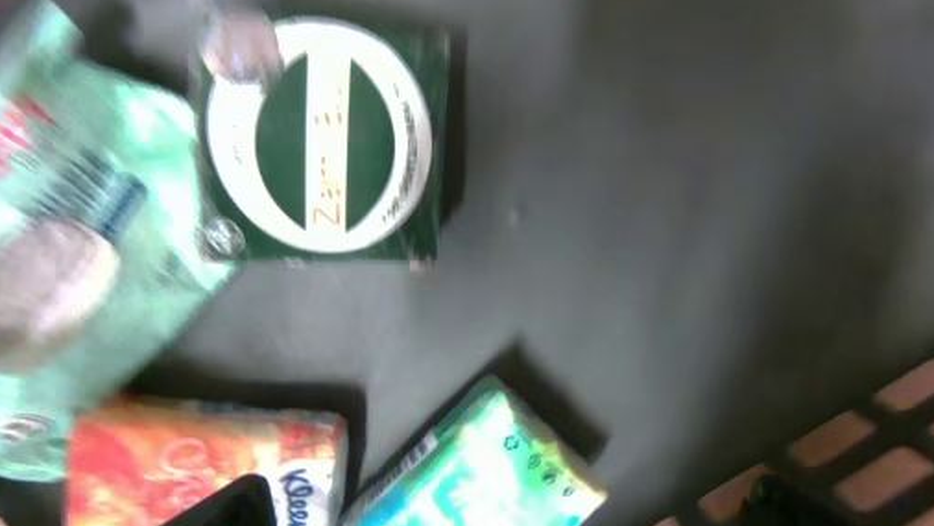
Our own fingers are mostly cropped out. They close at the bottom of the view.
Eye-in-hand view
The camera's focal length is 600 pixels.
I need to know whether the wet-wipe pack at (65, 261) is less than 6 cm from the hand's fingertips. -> No
